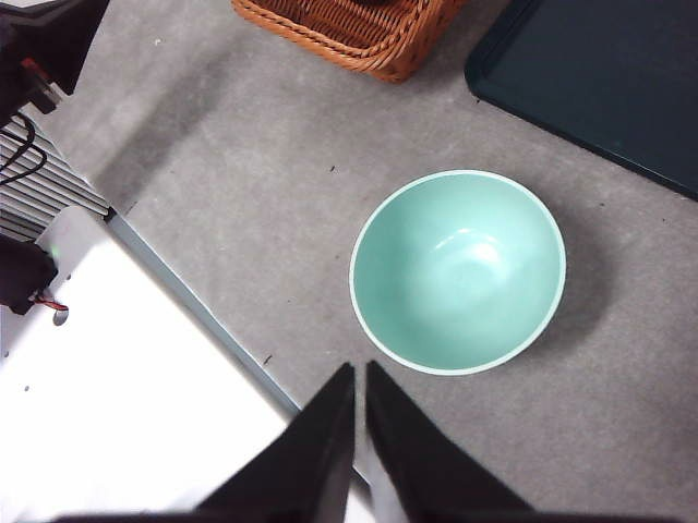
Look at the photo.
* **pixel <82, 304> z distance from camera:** 46 cm
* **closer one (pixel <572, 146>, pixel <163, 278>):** pixel <572, 146>
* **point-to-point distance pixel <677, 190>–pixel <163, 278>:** 39 cm
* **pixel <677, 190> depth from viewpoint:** 29 cm
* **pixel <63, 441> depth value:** 41 cm
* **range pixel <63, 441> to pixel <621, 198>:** 46 cm
